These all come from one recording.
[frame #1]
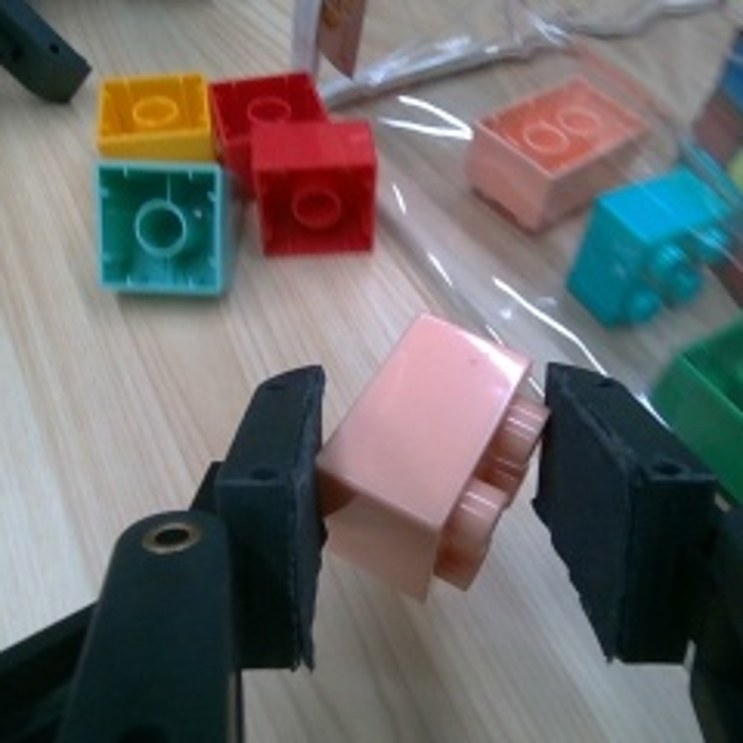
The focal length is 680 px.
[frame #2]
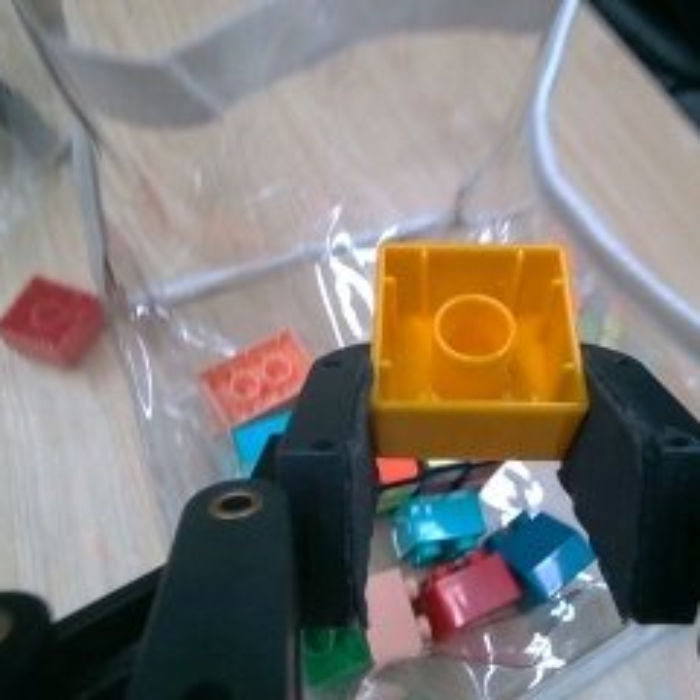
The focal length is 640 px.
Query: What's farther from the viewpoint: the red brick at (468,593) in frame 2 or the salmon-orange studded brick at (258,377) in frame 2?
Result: the salmon-orange studded brick
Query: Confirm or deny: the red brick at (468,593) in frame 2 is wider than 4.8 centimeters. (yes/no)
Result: no
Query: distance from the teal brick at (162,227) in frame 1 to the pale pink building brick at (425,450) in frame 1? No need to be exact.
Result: about 12 centimeters
